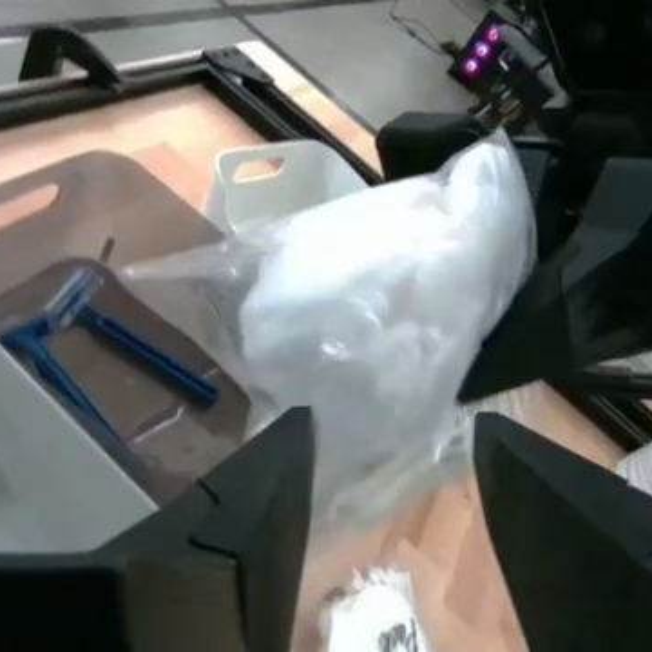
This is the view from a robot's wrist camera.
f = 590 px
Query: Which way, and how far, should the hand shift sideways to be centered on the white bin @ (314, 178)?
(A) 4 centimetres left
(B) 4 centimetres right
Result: A
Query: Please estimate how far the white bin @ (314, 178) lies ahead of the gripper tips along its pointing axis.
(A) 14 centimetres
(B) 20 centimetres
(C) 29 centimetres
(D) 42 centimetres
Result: D
